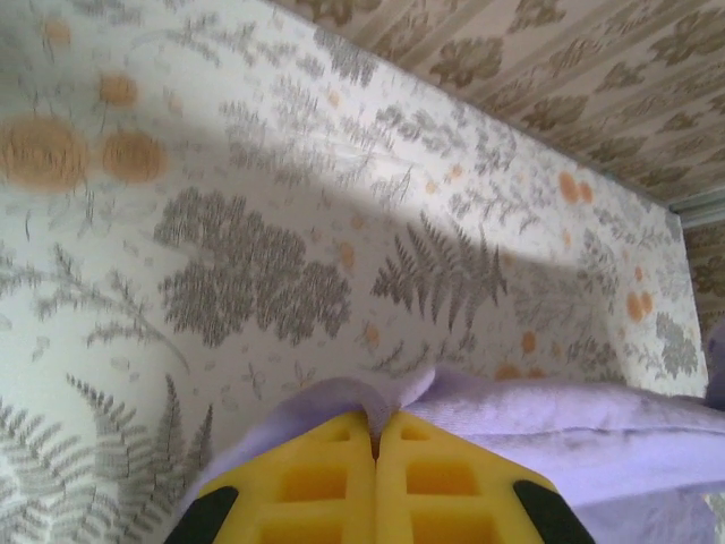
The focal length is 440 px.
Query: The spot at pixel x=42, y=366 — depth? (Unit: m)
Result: 0.198
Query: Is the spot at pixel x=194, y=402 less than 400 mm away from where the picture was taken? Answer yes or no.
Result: Yes
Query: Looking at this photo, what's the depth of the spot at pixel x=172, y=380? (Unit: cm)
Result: 22.9
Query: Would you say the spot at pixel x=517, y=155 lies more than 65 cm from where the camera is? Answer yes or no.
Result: No
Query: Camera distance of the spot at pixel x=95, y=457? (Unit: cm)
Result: 20.3
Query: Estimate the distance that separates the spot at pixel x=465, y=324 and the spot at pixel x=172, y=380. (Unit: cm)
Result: 22.9
